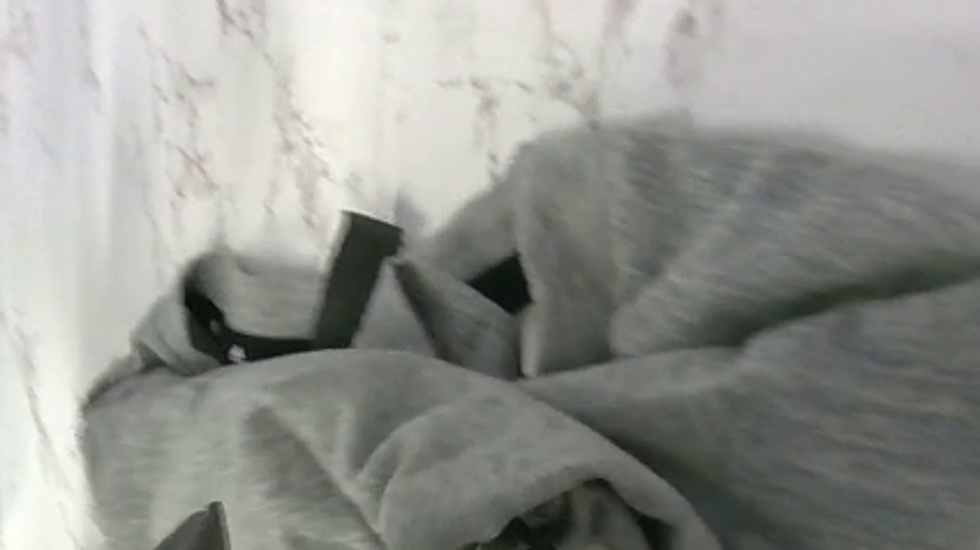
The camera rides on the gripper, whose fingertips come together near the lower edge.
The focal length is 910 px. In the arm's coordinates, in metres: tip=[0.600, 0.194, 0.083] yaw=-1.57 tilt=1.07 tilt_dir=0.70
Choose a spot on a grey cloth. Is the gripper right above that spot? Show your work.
Grey cloth: at (773, 387)
Where the gripper would land: (376, 527)
Gap right in the picture ≈ 0.052 m
Gap up in the picture ≈ 0.026 m
Picture right, in the arm's axes = (cos(yaw), sin(yaw)) = (cos(-1.57), sin(-1.57)) = (0.001, -1.000)
Picture up, in the arm's axes = (-sin(yaw), cos(yaw)) = (1.000, 0.001)
Move = gap right × picture right + gap up × picture up = 0.052 × (0.001, -1.000) + 0.026 × (1.000, 0.001) = (0.026, -0.052) m
Goal = tip + move = (0.600, 0.194) + (0.026, -0.052) = (0.626, 0.142) m
Length of the move = √(0.026² + (-0.052)²) = 0.058 m
Lined up (within 0.02 m)? 0.058 ≥ 0.02, so no
